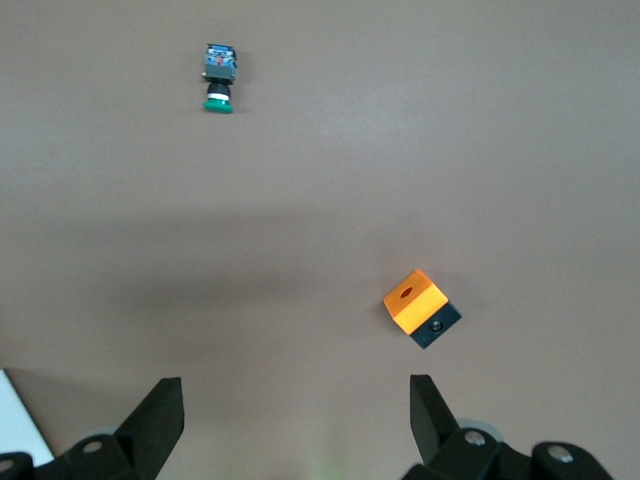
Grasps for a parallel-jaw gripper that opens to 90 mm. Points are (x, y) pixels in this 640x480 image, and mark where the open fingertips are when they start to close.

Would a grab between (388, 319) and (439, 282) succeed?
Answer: Yes

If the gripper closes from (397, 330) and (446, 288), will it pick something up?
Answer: Yes

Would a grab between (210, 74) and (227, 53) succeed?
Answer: No

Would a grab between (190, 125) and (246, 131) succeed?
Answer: No

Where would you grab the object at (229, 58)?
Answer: [[198, 77], [243, 84]]

